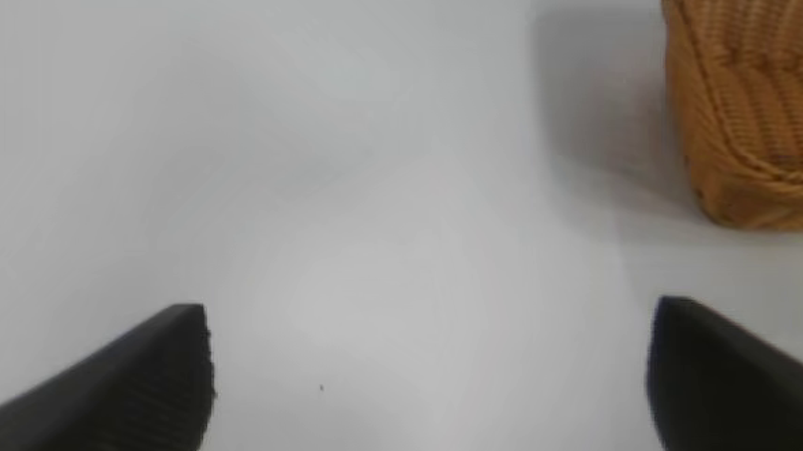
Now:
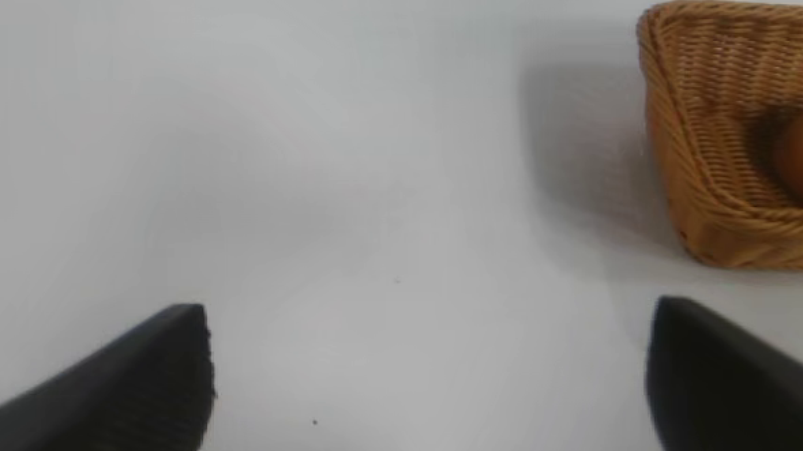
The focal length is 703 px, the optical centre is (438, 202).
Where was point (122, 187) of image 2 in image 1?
[118, 144]
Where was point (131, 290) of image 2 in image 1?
[130, 253]
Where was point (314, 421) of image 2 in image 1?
[320, 386]
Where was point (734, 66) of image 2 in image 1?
[760, 11]
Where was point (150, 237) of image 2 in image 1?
[148, 197]
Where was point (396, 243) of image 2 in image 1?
[401, 203]
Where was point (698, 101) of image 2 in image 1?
[721, 50]
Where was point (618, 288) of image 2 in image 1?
[630, 249]
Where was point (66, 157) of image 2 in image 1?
[60, 113]
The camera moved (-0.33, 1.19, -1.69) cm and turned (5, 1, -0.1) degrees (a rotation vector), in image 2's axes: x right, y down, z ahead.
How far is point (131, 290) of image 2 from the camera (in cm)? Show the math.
Match in image 1: (130, 253)
Lens distortion: small
Without the rotation = (130, 253) rotated by (-5, -1, 0.1) degrees = (112, 315)
Parallax in y = 315 - 290 = 25 px
Pixels from centre = 315 - 202 = 113 px
Depth = (focal length * move down - pixels from centre * move ahead) / parallax = (703 * 1.19 - 113 * (-1.69)) / 25 = (836.57 - (-190.97)) / 25 = 1027.54 / 25 = 41.1 cm
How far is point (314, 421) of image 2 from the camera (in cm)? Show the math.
Match in image 1: (320, 386)
Lens distortion: small
Without the rotation = (320, 386) rotated by (-5, -1, 0.1) degrees = (304, 454)
Parallax in y = 454 - 421 = 33 px
Pixels from centre = 454 - 202 = 252 px
Depth = (focal length * move down - pixels from centre * move ahead) / parallax = (703 * 1.19 - 252 * (-1.69)) / 33 = (836.57 - (-425.88)) / 33 = 1262.45 / 33 = 38.3 cm
